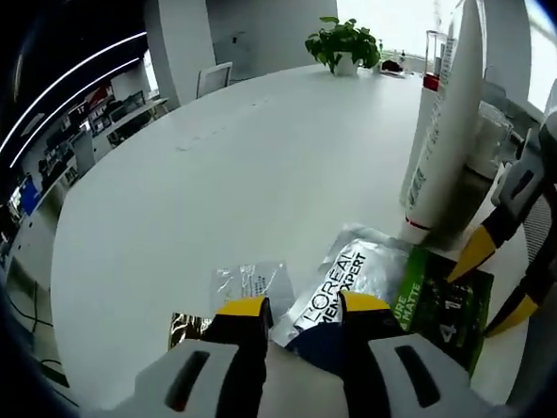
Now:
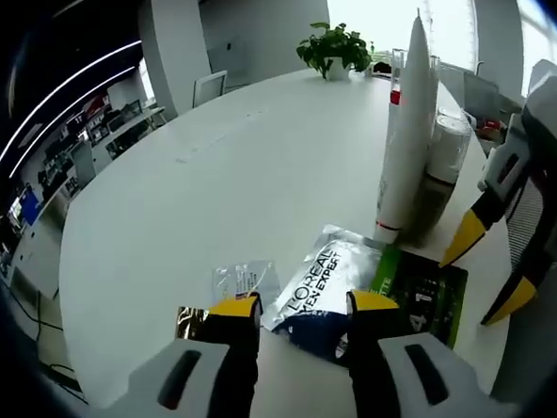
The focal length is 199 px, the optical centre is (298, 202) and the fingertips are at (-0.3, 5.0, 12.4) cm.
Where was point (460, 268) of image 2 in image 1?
[487, 273]
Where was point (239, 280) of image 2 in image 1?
[245, 284]
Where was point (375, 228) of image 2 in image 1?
[403, 226]
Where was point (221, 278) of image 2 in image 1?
[223, 281]
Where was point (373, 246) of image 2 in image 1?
[400, 247]
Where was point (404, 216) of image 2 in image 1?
[436, 214]
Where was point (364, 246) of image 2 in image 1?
[390, 246]
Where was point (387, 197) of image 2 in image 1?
[423, 192]
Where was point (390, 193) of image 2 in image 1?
[428, 188]
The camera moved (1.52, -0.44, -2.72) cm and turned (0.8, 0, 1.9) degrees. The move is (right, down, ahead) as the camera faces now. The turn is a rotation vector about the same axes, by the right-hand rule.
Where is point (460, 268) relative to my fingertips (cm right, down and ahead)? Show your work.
Match in image 1: (487, 273)
Lens distortion: too large to triangulate
Depth by eye ≈ 13.7 cm
Right of the camera ≈ 15.7 cm
Down from the camera ≈ 6.4 cm
From the fingertips = (right, down, depth) − fingertips = (15.7, 6.4, 13.7) − (-0.3, 5.0, 12.4) = (16.0, 1.4, 1.3) cm
Between the fingers? no
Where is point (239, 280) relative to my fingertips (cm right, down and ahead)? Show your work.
Match in image 1: (245, 284)
Lens distortion: too large to triangulate
Depth by eye ≈ 16.9 cm
Right of the camera ≈ -5.5 cm
Down from the camera ≈ 7.2 cm
From the fingertips = (right, down, depth) − fingertips = (-5.5, 7.2, 16.9) − (-0.3, 5.0, 12.4) = (-5.2, 2.2, 4.5) cm
Between the fingers? no
